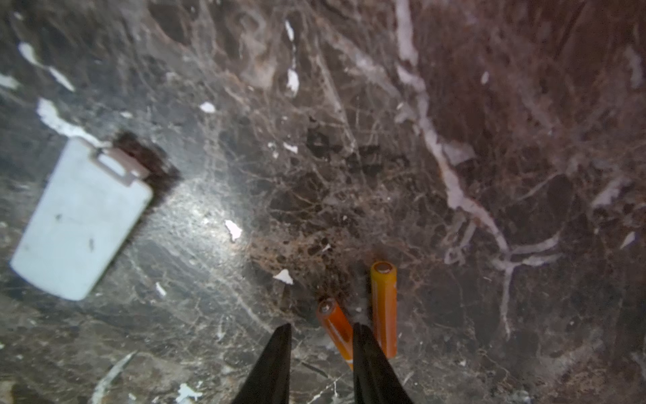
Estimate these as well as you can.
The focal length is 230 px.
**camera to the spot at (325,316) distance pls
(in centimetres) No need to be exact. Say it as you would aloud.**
Ten centimetres.

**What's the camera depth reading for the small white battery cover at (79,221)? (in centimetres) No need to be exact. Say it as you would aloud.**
Seven centimetres.

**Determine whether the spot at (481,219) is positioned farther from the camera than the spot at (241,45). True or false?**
True.

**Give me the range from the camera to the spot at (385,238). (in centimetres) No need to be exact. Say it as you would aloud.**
Ten centimetres.

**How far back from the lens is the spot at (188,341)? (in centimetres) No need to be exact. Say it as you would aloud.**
Ten centimetres.

